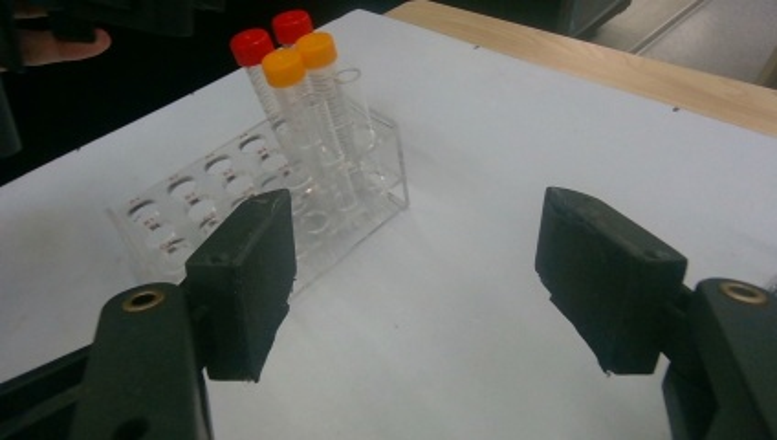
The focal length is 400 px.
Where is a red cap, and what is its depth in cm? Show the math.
Pixel: (251, 46)
Endpoints: (233, 55), (270, 40)
Apparent size = √((270 - 233)² + (55 - 40)²) = 40 px
Actual size ≈ 2.1 cm
Distance = focal length · actual size / apparent size = 400 · 2.1 / 40 = 21.0 cm
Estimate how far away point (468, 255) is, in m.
0.253
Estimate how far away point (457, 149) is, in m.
0.321
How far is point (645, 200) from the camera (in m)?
0.262
